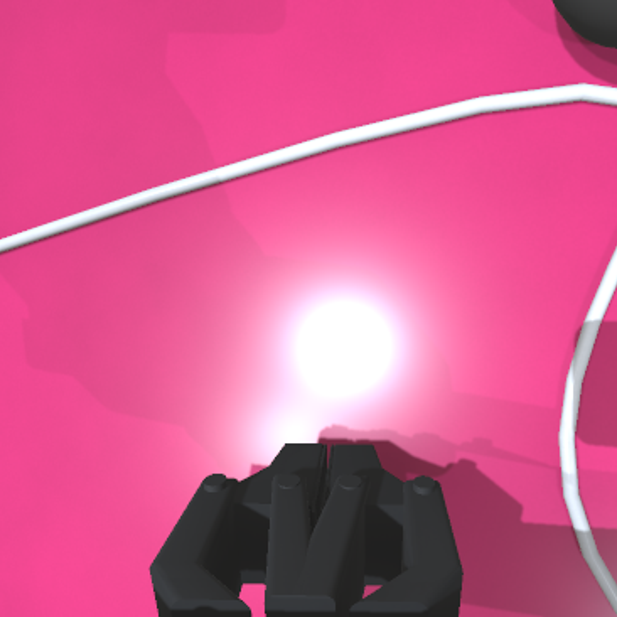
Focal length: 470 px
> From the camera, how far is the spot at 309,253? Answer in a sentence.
It's about 13.3 cm away.
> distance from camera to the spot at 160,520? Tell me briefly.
Around 14.0 cm.
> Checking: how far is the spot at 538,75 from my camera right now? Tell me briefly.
Maybe 11.7 cm.
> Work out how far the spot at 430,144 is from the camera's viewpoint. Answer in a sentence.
The spot at 430,144 sits about 12.4 cm away.
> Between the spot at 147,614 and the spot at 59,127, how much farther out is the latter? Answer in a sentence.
The spot at 59,127 is farther by 2.8 cm.
